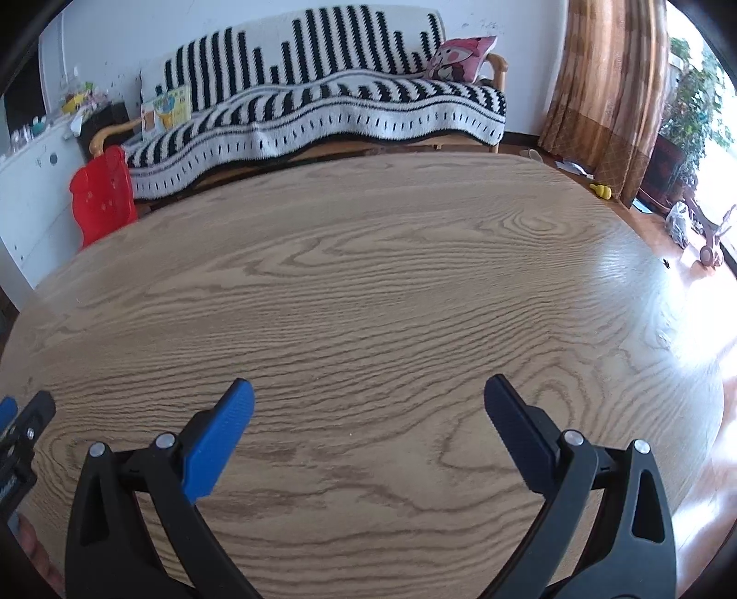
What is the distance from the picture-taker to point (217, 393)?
6.44 inches

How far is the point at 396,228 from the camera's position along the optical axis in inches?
10.41

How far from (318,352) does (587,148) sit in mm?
2218

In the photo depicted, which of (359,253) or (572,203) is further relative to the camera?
(572,203)

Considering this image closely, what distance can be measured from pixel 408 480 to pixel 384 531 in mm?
32

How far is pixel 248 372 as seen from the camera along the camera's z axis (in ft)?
0.57

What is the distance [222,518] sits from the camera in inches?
4.35

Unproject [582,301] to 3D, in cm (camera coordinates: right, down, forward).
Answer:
(18.7, -0.1, 19.8)

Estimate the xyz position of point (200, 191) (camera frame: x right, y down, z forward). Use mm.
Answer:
(-616, -402, 836)

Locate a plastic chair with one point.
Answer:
[104,203]

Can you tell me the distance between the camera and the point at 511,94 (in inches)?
53.60

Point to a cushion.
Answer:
[461, 58]

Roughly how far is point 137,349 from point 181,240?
15.1cm

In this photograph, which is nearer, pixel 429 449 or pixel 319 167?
pixel 429 449

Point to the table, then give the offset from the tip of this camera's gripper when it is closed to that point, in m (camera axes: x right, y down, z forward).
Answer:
(369,286), offset (-0.002, -0.049, 0.089)

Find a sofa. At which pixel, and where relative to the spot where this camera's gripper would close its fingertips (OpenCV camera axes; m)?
[323,115], offset (-0.150, -0.627, 0.617)

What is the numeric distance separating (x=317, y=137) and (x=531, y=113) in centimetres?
172.9

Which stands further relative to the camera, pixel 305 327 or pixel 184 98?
pixel 184 98

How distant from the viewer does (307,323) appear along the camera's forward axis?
198 millimetres

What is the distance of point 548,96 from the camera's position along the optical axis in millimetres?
1356

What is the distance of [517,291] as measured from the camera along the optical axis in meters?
0.21
